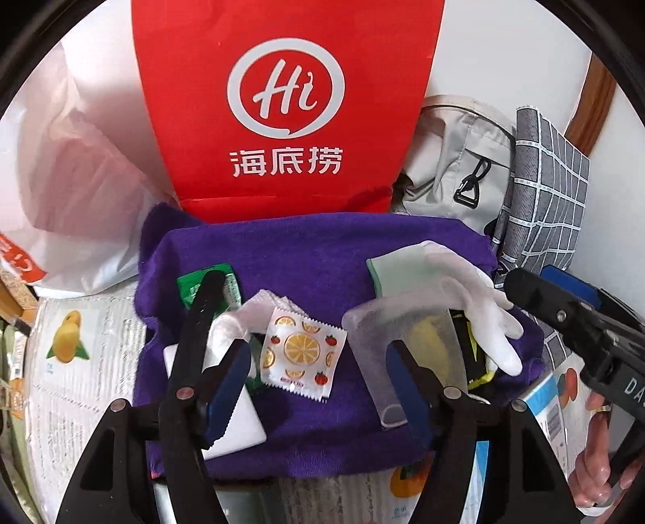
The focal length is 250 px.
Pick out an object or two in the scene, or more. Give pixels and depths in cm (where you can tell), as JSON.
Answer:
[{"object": "green packet", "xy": [201, 282], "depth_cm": 20.4}, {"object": "red paper bag", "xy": [286, 104], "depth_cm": 14.8}, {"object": "translucent pouch", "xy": [379, 336], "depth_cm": 19.4}, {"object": "purple towel", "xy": [323, 250], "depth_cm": 24.7}, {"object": "grey fabric bag", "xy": [456, 161], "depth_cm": 22.4}, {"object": "white plastic bag", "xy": [72, 181]}]

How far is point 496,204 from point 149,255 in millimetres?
387

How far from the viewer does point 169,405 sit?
6.3 centimetres

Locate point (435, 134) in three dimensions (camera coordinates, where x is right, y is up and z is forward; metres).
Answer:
(0.127, 0.159, 0.214)

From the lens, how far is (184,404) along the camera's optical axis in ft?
0.215

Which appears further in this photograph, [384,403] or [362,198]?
[362,198]

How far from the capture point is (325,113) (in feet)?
0.519

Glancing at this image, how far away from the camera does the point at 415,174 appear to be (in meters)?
0.244

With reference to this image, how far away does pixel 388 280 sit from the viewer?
0.220 metres

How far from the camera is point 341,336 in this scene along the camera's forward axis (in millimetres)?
204

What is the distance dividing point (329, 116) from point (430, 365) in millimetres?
207

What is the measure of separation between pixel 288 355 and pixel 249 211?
0.144 meters

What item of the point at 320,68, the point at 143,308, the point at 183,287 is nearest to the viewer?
the point at 320,68

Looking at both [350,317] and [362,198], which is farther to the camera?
[362,198]

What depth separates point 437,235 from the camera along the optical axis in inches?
10.05

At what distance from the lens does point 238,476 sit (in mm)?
111

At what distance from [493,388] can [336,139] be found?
259mm

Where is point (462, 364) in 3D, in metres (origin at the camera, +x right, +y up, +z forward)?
(0.111, -0.065, 0.160)
